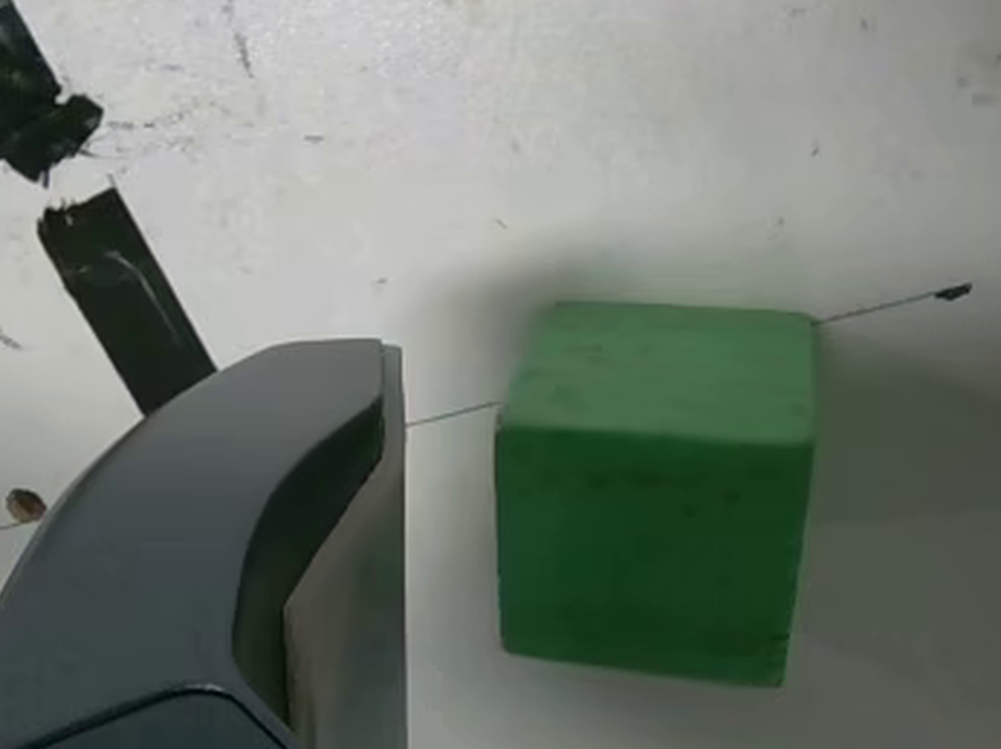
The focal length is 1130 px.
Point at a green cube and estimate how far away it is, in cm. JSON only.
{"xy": [655, 423], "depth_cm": 13.3}
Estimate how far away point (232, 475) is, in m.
0.09
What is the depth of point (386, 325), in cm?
18.2
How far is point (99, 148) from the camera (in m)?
0.18
